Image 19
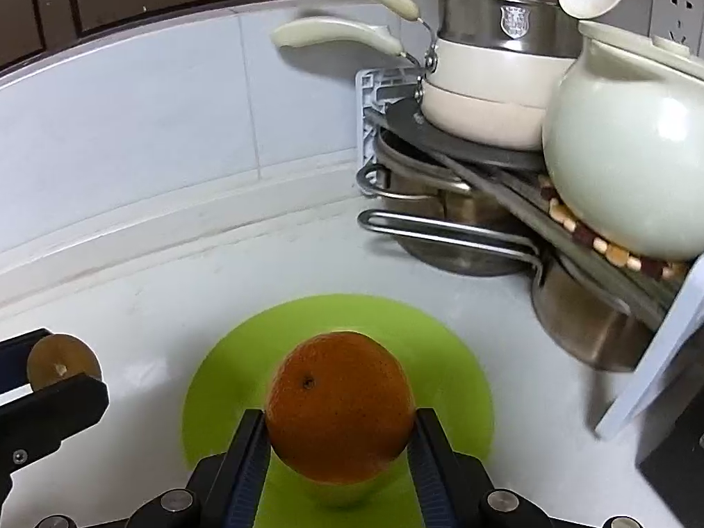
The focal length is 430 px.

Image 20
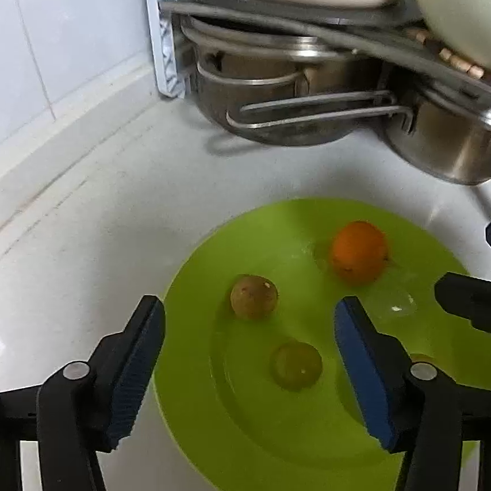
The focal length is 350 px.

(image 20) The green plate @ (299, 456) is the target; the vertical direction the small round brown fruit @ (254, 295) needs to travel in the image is down.
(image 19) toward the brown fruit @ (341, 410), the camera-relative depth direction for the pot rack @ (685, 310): closer
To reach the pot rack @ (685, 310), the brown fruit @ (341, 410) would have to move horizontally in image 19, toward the right.
